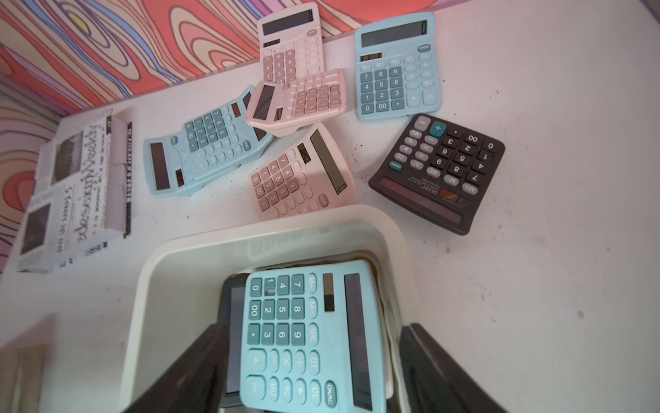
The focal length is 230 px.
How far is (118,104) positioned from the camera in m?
0.54

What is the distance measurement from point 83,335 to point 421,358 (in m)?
0.51

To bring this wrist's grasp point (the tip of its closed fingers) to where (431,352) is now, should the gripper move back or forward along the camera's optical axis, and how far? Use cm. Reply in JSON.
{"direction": "back", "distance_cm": 1.8}

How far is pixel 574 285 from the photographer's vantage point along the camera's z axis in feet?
0.78

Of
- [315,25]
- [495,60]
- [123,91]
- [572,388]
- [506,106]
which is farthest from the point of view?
[123,91]

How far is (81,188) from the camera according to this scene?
1.336ft

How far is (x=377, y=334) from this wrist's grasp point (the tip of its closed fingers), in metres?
0.13

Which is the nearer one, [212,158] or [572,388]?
[572,388]

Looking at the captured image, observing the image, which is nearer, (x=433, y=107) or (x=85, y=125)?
(x=433, y=107)

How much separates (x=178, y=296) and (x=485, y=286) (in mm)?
318

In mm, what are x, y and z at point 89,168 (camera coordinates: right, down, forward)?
(-418, -63, 420)

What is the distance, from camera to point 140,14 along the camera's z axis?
0.42 m

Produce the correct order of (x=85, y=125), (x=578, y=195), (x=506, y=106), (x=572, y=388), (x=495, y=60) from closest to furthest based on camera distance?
(x=572, y=388) → (x=578, y=195) → (x=506, y=106) → (x=495, y=60) → (x=85, y=125)

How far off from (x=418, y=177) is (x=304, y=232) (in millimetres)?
177

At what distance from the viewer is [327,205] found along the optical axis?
11.93 inches

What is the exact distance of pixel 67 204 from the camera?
404 millimetres

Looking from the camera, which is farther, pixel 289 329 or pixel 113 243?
pixel 113 243

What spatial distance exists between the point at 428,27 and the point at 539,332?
394 mm

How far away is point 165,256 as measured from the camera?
0.19 metres

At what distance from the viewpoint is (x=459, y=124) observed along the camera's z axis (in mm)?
323

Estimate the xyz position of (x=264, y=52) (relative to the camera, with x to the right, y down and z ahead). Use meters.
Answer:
(-0.102, -0.269, 0.433)

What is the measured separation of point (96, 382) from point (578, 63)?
78.6 cm

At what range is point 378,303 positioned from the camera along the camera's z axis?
21.0cm

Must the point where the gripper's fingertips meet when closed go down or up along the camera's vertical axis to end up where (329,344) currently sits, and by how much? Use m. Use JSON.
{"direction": "down", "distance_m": 0.071}

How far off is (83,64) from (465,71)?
0.74m

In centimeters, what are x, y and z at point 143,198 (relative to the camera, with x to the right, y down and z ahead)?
(-31.9, -1.3, 42.1)

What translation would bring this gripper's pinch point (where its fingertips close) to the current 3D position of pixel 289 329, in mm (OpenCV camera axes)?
(-31, 67, 141)
